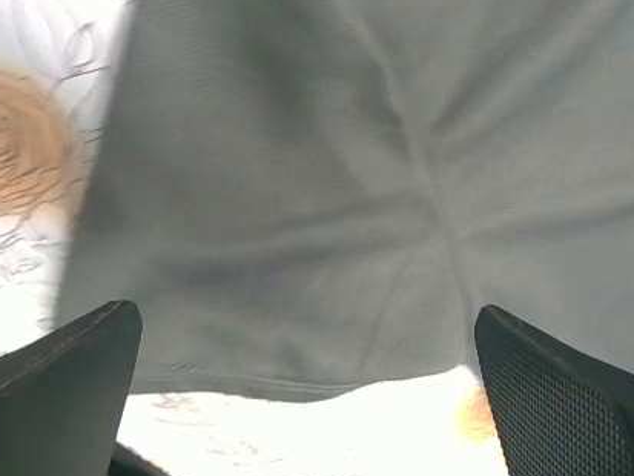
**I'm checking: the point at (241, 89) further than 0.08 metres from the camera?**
Yes

